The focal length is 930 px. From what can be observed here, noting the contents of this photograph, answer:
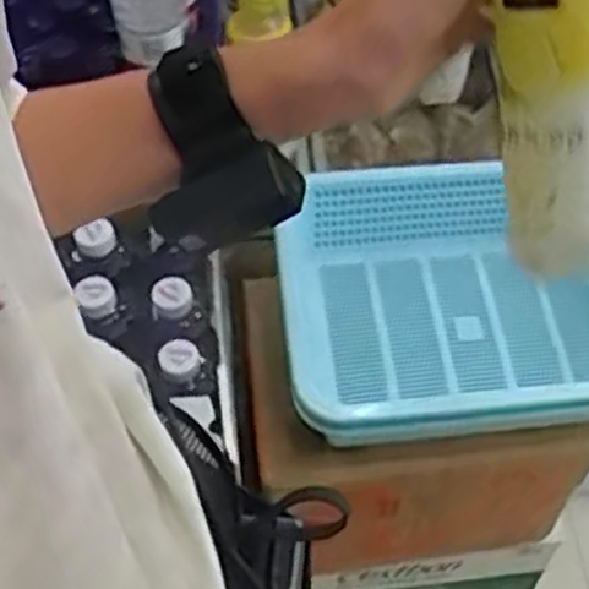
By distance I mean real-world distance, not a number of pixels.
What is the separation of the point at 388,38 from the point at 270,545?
29.8 cm

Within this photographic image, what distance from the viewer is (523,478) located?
2.889ft

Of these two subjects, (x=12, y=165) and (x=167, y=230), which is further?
(x=167, y=230)

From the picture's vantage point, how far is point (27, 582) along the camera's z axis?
0.33 m

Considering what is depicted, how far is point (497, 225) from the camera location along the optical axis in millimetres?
882

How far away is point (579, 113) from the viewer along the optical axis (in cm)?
45.7

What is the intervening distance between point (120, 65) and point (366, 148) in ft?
0.96

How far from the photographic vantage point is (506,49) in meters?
0.48

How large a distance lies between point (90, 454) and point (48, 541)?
0.03 meters

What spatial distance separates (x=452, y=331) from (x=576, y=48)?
470 mm

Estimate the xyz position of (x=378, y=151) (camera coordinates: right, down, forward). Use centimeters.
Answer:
(10.1, -17.0, 110.7)

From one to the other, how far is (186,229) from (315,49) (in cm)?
10.6

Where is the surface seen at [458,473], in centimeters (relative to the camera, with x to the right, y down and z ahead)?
(14.7, 16.0, 82.1)

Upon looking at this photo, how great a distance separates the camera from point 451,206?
2.997 ft

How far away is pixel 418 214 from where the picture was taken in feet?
3.05

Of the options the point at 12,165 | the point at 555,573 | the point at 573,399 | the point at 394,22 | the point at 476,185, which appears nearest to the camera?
the point at 12,165

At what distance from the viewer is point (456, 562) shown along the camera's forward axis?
1.04 meters

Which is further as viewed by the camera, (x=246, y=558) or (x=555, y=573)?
(x=555, y=573)

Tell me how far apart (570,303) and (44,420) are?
27.28 inches

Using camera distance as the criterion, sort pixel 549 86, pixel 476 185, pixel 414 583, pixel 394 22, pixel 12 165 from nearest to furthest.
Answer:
pixel 12 165, pixel 394 22, pixel 549 86, pixel 476 185, pixel 414 583

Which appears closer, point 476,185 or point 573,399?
point 573,399

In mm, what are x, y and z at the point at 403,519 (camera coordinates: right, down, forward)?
(107, 220, 902)

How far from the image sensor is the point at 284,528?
55.7cm
